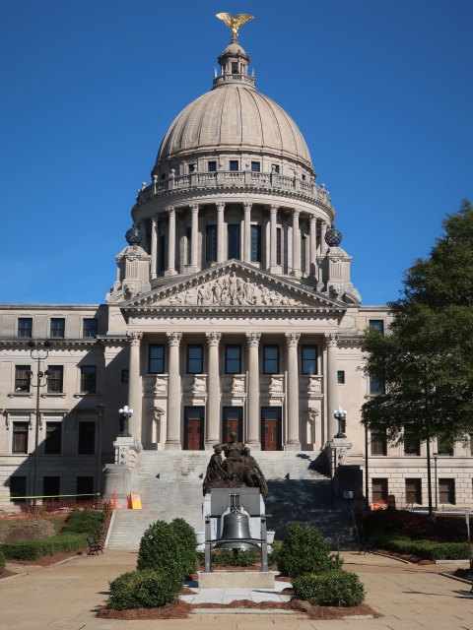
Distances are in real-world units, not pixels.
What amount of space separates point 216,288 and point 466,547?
120 ft

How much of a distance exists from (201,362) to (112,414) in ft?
35.4

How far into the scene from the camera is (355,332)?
77.7m

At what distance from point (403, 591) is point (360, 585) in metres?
5.43

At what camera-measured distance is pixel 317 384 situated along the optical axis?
2741 inches

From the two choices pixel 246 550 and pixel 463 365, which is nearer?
pixel 246 550

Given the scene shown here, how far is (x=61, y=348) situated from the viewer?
7962 centimetres

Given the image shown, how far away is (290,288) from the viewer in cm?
6812

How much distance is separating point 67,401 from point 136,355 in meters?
13.9

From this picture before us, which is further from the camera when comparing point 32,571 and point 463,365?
point 463,365

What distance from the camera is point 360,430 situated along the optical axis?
73.9 metres

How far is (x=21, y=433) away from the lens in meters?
78.0

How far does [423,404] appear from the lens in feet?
151

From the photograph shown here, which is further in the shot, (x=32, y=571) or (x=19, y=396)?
(x=19, y=396)

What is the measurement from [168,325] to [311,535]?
42.9 meters

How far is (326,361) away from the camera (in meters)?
67.9

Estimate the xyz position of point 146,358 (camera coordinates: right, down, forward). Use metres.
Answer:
(-6.93, 3.37, 69.88)

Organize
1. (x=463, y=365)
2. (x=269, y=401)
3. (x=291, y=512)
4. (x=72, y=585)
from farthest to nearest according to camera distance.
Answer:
(x=269, y=401), (x=291, y=512), (x=463, y=365), (x=72, y=585)

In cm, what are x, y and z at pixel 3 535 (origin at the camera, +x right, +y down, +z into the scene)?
(-1033, 977, 4031)

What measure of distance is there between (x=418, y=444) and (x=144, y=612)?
30.8m

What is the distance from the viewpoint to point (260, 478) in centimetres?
3105

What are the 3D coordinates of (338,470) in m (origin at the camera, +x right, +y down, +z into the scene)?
(6.10, 9.29, 54.41)

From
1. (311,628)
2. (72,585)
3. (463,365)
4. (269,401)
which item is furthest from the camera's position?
(269,401)
